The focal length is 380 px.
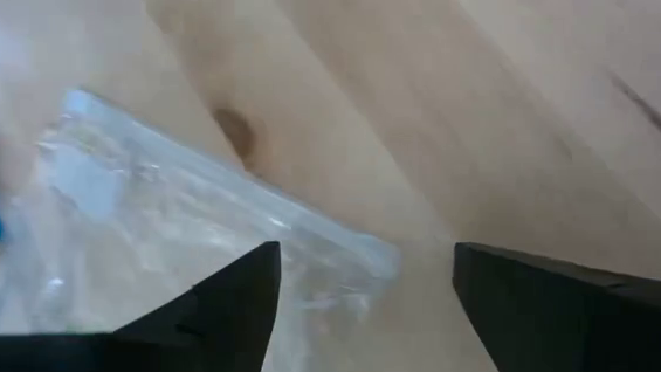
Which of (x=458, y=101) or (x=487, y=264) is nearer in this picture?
(x=487, y=264)

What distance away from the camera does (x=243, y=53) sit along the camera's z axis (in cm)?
13.8

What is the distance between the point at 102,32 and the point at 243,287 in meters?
0.148

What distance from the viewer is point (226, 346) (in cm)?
6.5

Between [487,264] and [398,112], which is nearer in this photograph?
[487,264]

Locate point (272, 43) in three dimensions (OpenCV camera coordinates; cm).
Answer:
(-2.1, -5.0, 13.4)

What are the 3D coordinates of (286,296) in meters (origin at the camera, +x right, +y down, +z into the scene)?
(-0.015, 0.037, 0.125)

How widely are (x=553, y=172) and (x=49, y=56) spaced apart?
0.210 meters

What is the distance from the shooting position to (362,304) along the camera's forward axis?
117 millimetres

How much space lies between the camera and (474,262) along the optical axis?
0.306 ft

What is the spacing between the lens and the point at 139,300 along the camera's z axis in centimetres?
14.6

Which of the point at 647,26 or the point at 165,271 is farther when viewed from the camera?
the point at 165,271

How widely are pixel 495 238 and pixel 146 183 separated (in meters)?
0.127

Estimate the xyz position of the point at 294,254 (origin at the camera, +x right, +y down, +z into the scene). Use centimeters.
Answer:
(-1.2, 2.3, 12.5)

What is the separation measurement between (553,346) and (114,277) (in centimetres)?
15.3

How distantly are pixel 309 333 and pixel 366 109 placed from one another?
74 millimetres

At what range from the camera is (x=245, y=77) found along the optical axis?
0.137m

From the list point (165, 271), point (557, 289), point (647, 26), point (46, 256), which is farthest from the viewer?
point (46, 256)

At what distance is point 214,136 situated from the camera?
139 millimetres

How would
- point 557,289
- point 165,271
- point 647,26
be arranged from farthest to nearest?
point 165,271, point 647,26, point 557,289

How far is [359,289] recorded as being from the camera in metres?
0.117

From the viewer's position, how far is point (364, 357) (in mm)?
115

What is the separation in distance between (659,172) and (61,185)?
0.212 meters
